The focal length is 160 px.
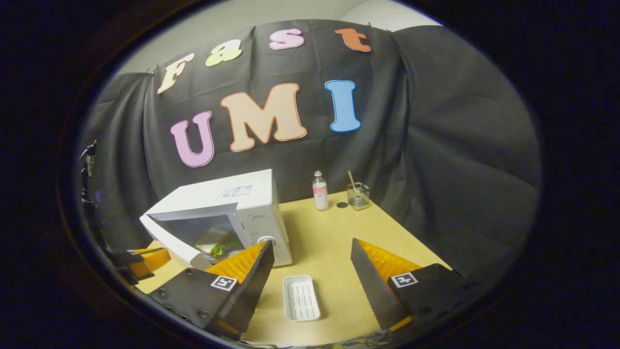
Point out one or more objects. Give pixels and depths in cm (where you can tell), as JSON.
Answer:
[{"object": "table", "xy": [329, 232], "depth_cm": 52.1}, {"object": "microwave", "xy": [232, 198], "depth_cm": 33.0}, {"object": "half-open door", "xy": [167, 240]}, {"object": "stick", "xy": [351, 178]}, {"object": "empty white tray", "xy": [301, 296]}, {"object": "small bottle", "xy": [318, 190], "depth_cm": 64.5}]

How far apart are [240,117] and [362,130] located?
581 mm

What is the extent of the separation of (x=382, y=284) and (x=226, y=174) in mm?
775

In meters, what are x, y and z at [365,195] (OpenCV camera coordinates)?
(0.232, 0.076, 0.626)

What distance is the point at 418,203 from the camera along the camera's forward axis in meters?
0.797

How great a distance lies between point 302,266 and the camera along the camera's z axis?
14.92 inches

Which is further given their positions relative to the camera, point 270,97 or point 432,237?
point 432,237

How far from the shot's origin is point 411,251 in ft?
1.133

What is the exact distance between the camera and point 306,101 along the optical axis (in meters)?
0.612

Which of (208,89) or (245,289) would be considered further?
(208,89)

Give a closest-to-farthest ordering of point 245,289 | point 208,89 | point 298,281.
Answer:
point 245,289
point 298,281
point 208,89

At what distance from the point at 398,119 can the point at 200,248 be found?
110.7 cm

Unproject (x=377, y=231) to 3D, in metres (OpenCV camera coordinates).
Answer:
(0.234, 0.207, 0.479)

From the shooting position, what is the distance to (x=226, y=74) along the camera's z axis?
0.497 meters

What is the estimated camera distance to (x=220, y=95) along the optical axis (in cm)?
53.4

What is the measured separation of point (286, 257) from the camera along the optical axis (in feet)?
1.165

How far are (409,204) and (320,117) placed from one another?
0.816 metres

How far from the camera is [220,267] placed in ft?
0.260
